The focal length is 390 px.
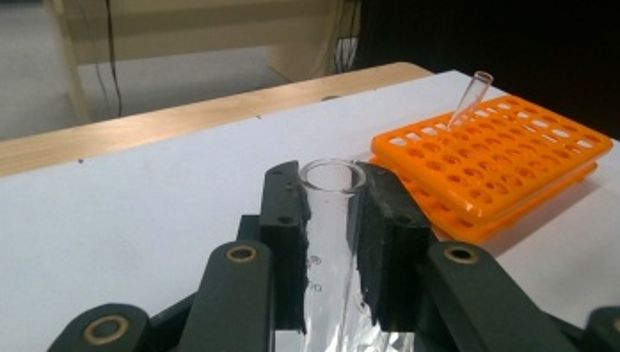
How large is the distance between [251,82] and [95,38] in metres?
0.936

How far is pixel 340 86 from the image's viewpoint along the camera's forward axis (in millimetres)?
629

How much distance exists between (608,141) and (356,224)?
43.3 cm

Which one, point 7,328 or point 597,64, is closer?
point 7,328

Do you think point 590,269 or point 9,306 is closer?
point 9,306

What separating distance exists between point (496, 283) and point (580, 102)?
1.238 meters

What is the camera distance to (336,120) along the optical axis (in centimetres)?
48.6

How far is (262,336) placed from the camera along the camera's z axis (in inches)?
2.09

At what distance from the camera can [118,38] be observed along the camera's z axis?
1390mm

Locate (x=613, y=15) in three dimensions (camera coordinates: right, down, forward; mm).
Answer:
(725, -384, 978)

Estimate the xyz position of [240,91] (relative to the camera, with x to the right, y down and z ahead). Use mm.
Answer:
(-375, -453, 2075)

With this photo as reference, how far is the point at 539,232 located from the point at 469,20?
113.9 cm

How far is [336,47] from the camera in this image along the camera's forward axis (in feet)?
6.216

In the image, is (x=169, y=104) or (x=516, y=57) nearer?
(x=516, y=57)

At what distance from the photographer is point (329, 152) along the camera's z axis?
16.64 inches

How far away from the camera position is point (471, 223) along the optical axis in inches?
11.72

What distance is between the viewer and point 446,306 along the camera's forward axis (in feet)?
0.215

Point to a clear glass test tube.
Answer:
[325,244]

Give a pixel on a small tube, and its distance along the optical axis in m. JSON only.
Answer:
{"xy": [471, 98], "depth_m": 0.337}
